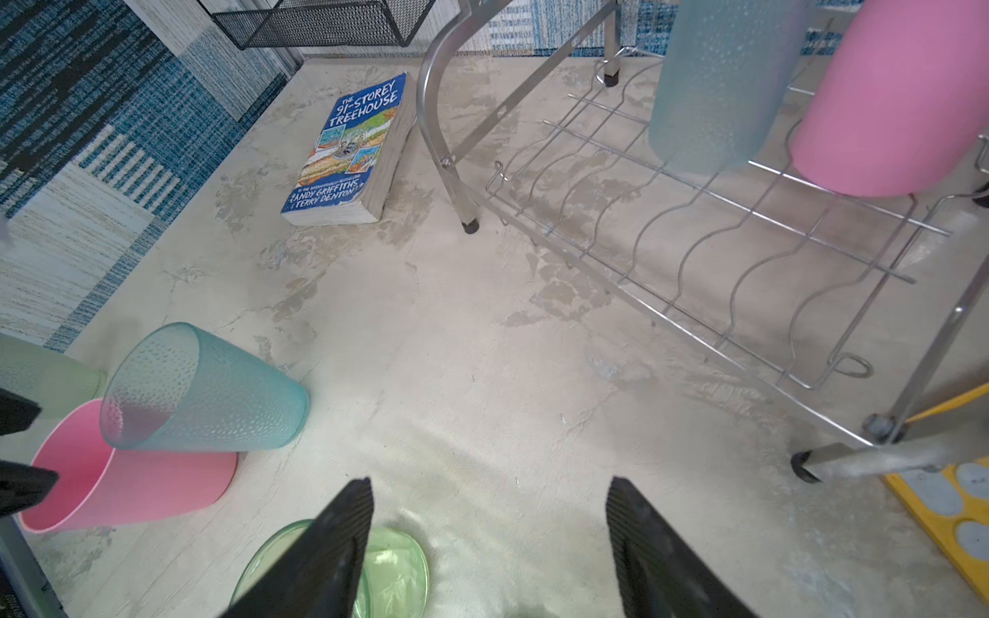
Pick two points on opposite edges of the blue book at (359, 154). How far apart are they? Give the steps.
Real span ≈ 21.1 cm
Edges: (325, 224), (400, 74)
Span in the image = √((400 − 325)² + (224 − 74)²) = 168 px
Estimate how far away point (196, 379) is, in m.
0.22
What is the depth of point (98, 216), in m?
0.52
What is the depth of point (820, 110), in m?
0.21
